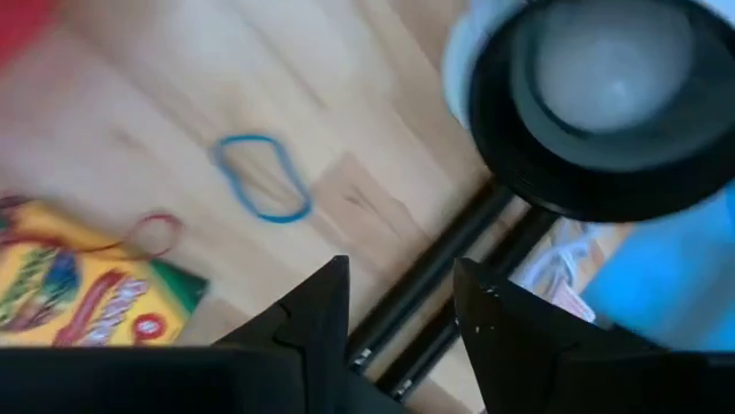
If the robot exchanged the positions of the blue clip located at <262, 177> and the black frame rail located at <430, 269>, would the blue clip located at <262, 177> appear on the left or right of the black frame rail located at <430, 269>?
Right

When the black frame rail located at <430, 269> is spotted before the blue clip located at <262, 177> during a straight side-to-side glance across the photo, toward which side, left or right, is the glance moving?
Left

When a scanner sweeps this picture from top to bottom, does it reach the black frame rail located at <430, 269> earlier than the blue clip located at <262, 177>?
No

